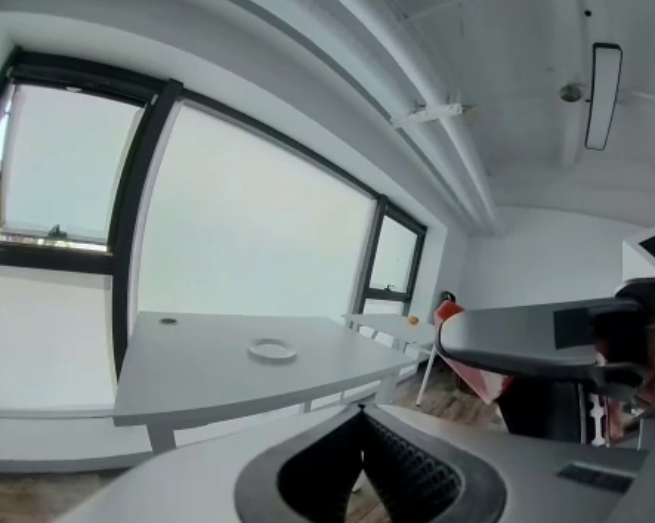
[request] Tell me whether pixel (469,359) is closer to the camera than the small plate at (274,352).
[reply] yes
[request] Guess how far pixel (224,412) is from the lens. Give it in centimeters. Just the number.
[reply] 35.7
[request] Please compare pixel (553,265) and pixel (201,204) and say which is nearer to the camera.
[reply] pixel (201,204)
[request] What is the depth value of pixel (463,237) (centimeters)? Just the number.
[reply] 266.3
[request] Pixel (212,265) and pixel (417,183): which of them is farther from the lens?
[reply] pixel (417,183)
